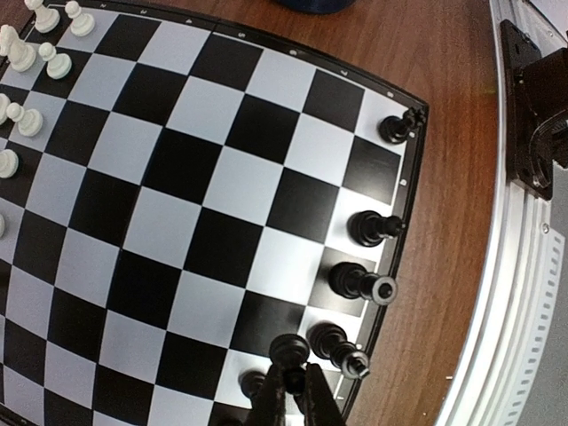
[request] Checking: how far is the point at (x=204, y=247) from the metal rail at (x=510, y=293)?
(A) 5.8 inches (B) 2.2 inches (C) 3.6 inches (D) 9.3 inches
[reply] D
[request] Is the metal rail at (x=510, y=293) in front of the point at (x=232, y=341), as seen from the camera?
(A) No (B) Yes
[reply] A
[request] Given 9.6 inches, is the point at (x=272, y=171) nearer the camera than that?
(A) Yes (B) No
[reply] A
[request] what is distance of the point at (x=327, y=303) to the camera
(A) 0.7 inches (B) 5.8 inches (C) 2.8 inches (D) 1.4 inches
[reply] B
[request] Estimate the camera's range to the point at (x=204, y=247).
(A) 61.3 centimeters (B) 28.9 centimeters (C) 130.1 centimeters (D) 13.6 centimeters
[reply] D
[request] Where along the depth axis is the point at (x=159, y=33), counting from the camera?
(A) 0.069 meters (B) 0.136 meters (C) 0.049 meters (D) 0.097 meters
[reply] B
